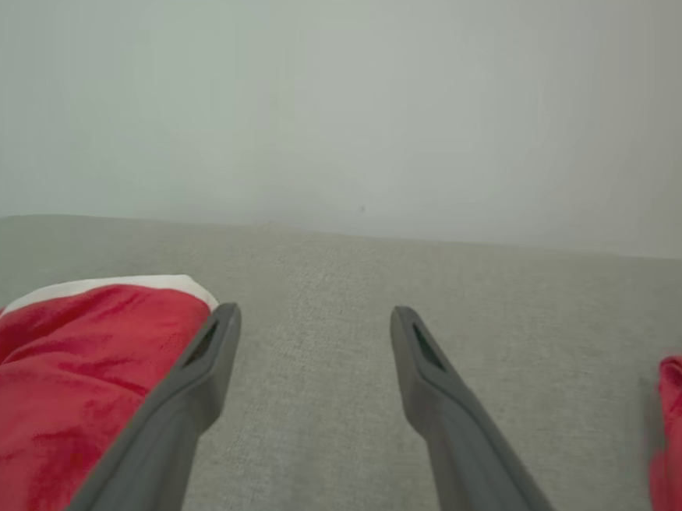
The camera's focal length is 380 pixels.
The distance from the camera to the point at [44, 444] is 0.164 meters.
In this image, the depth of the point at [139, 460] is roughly 0.059 meters.
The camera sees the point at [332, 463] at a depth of 0.193 meters.
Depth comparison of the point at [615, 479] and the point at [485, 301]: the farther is the point at [485, 301].
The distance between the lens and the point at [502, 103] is 0.521 meters.
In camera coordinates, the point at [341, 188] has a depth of 0.642 meters.
